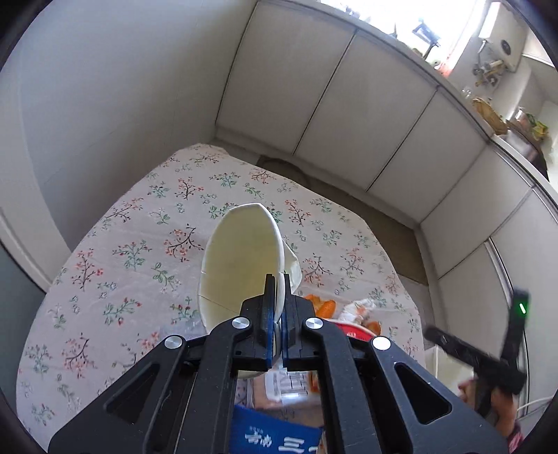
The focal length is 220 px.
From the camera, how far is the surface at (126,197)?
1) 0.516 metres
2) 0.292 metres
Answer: 2)
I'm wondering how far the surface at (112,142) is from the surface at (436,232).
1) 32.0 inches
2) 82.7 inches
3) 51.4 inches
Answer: 3)
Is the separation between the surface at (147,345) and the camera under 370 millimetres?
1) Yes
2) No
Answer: 1)
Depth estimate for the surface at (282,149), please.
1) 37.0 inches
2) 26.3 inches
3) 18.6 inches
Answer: 1)
